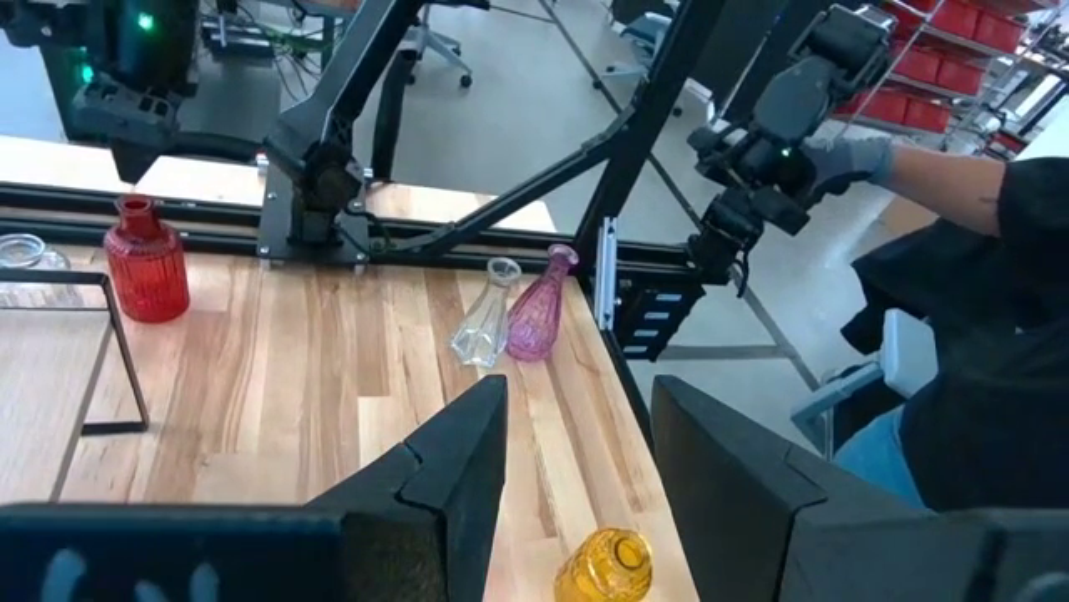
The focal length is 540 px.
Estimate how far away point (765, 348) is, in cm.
234.1
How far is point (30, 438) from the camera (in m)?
0.300
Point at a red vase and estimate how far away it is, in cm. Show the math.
Position in the image: (142, 243)
Opposite edges: (130, 196), (161, 321)
Apparent size = √((161 - 130)² + (321 - 196)²) = 129 px
Real size ≈ 12.5 cm
Distance from the camera = focal length × real size / apparent size = 540 × 12.5 / 129 = 52.3 cm
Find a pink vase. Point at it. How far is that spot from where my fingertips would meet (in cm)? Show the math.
Where the fingertips would meet: pixel (588, 400), depth ≈ 11.0 cm
Pink vase: pixel (537, 310), depth ≈ 63.4 cm
Ahead = object depth - fingertip depth = 63.4 - 11.0 = 52.4 cm
Right of the fingertips ≈ -1.1 cm
Down from the fingertips ≈ -1.4 cm
Distance = √(ahead² + right² + down²) = √(52.4² + (-1.1)² + (-1.4)²) = 52.4 cm
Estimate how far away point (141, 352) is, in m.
0.513
